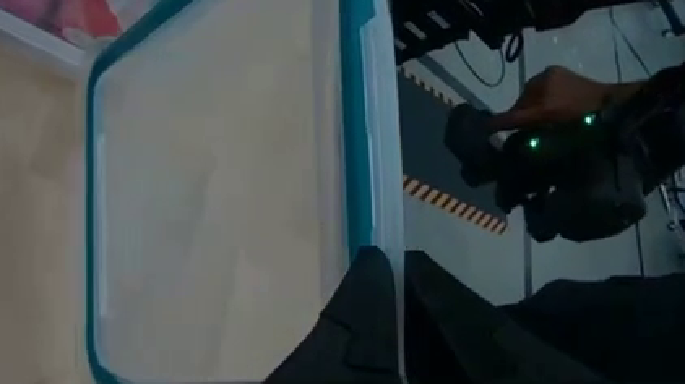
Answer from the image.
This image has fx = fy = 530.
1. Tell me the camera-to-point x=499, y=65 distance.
2.69 m
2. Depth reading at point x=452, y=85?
2.30 m
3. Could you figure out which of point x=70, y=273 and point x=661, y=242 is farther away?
Point x=661, y=242
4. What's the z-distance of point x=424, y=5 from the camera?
0.78 m
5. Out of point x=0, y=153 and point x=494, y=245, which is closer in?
Point x=0, y=153
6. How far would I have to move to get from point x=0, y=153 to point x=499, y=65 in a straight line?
2.65 m
